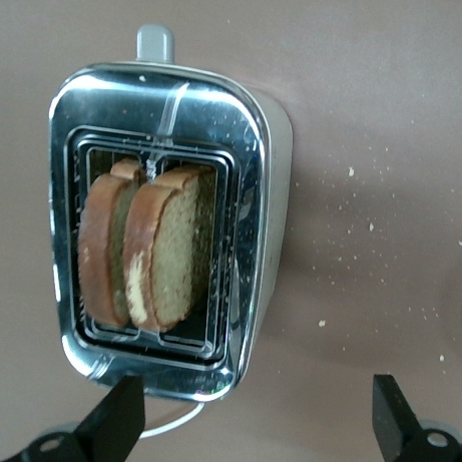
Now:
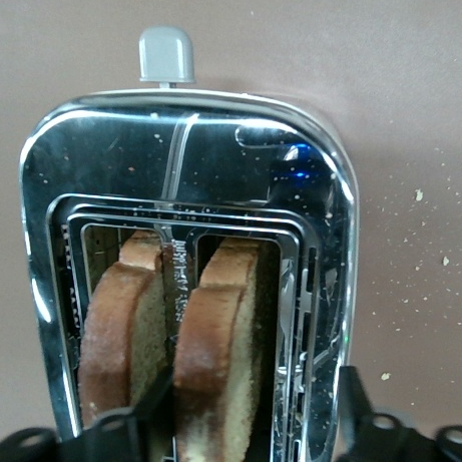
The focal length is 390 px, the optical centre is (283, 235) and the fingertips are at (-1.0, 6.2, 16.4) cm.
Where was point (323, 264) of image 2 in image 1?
[243, 182]
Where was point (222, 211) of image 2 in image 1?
[181, 144]
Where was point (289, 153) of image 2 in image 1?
[223, 107]
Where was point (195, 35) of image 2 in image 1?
[184, 34]
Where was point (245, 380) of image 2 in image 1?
[180, 260]
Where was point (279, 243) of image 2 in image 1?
[216, 168]
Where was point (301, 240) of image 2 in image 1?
[230, 166]
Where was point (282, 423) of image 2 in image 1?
[215, 301]
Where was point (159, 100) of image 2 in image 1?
[145, 69]
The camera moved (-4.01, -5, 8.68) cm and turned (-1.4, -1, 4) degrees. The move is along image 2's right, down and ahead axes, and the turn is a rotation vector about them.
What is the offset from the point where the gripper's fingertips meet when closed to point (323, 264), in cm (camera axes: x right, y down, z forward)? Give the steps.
Same point in image 1: (243, 182)
Lens distortion: small
Without the rotation = (243, 182) rotated by (1.4, 1, -4) degrees = (246, 175)
Shift in y = 175 − 264 = -89 px
Pixels from centre = 175 − 235 = -60 px
Depth = (focal length × move down − pixels from centre × move ahead) ÷ shift = (390 × (-5) − (-60) × 8.68) ÷ (-89) = (-1950 − (-520.8)) ÷ (-89) = -1429.2 ÷ (-89) = 16.1 cm
Right of the camera = (x − centre x) × depth ÷ focal length = (323 − 283) × 16.1 ÷ 390 = 1.7 cm
Down from the camera = (y − centre y) × depth ÷ focal length = (264 − 235) × 16.1 ÷ 390 = 1.2 cm
From the fingertips = (right, down, depth) − fingertips = (1.7, 1.2, 16.1) − (-1.0, 6.2, 16.4) = (2.7, -5.0, -0.3) cm
Would the fingertips close on that exact spot? no
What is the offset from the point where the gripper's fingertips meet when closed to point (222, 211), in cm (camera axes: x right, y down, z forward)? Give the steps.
Same point in image 1: (181, 144)
Lens distortion: small
Without the rotation = (181, 144) rotated by (1.4, 1, -4) degrees = (181, 141)
Shift in y = 141 − 211 = -70 px
Pixels from centre = 141 − 235 = -94 px
Depth = (focal length × move down − pixels from centre × move ahead) ÷ shift = (390 × (-5) − (-94) × 8.68) ÷ (-70) = (-1950 − (-815.92)) ÷ (-70) = -1134.08 ÷ (-70) = 16.2 cm
Right of the camera = (x − centre x) × depth ÷ focal length = (222 − 283) × 16.2 ÷ 390 = -2.5 cm
Down from the camera = (y − centre y) × depth ÷ focal length = (211 − 235) × 16.2 ÷ 390 = -1.0 cm
From the fingertips = (right, down, depth) − fingertips = (-2.5, -1.0, 16.2) − (-1.0, 6.2, 16.4) = (-1.5, -7.2, -0.2) cm
Would the fingertips close on that exact spot? no
